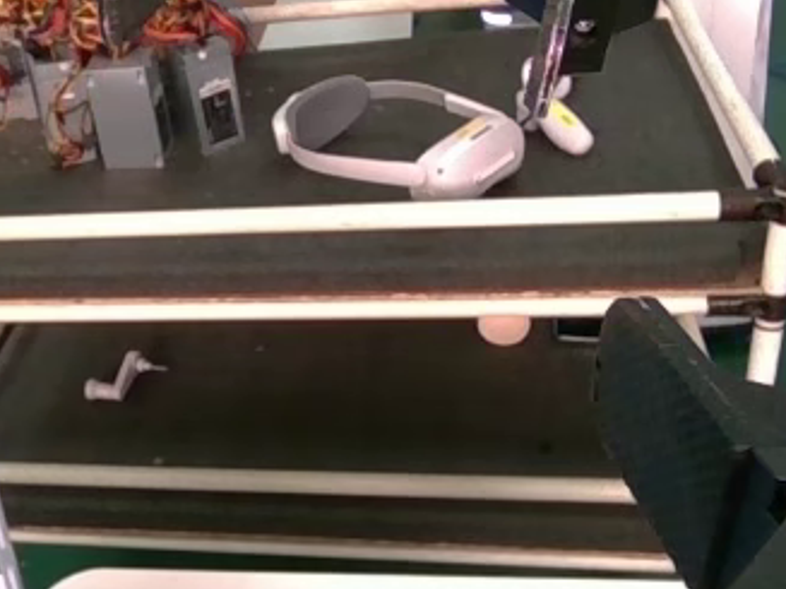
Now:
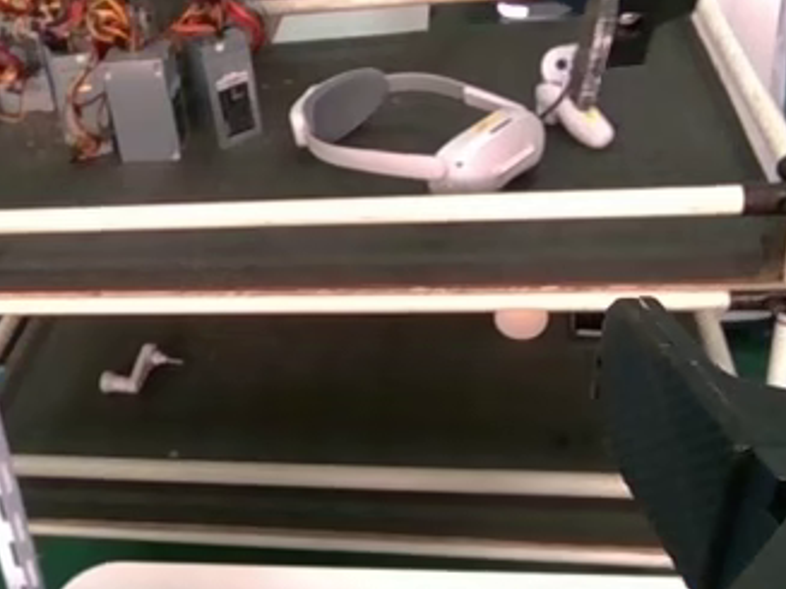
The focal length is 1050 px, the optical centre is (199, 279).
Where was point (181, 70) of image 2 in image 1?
[164, 78]
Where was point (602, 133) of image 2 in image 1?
[582, 140]
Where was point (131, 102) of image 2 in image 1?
[114, 109]
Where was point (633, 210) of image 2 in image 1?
[611, 216]
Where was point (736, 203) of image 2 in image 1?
[713, 209]
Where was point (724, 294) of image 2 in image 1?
[702, 299]
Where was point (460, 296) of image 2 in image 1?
[442, 302]
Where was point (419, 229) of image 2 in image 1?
[401, 236]
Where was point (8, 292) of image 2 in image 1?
out of view
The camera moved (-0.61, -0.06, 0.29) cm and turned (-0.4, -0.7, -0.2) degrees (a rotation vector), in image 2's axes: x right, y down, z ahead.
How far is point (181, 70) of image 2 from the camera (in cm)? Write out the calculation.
Same point in image 1: (164, 78)
Lens distortion: small
Corrected for the turn = (164, 78) rotated by (0.4, 0.7, 0.2) degrees = (178, 70)
Disparity in x = 178 − 181 = -3 px, too small to triangulate
Depth by eye ≈ 140.5 cm
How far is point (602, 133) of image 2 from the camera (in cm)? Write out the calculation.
Same point in image 1: (582, 140)
Lens distortion: small
Corrected for the turn = (582, 140) rotated by (0.4, 0.7, 0.2) degrees = (597, 133)
Disparity in x = 597 − 602 = -5 px, too small to triangulate
Depth by eye ≈ 124.1 cm
